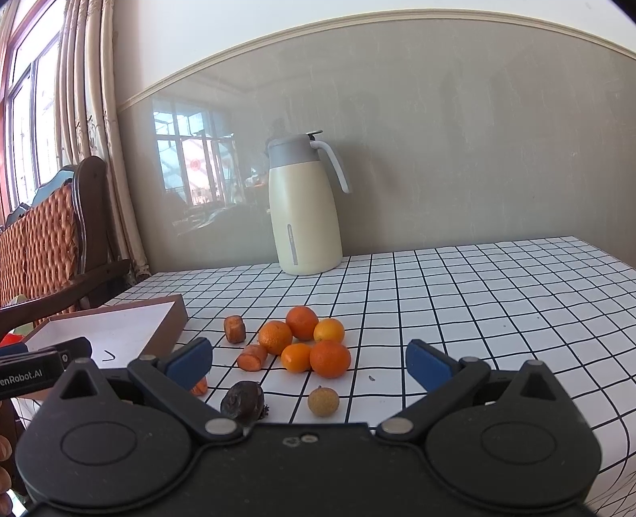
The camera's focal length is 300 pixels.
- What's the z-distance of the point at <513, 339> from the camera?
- 10.5 inches.
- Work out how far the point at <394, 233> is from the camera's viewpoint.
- Maybe 25.9 inches.
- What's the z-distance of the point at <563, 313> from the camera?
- Its depth is about 11.0 inches.
